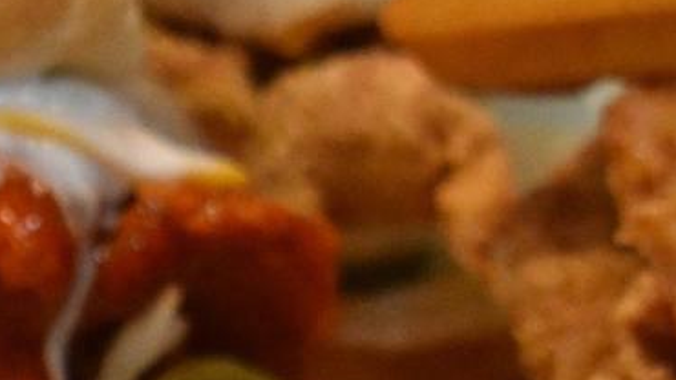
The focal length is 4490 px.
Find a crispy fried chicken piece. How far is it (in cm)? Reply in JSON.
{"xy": [331, 130], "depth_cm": 61.8}
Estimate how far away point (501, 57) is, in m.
0.519
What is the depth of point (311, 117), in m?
0.619
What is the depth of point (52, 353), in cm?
53.0
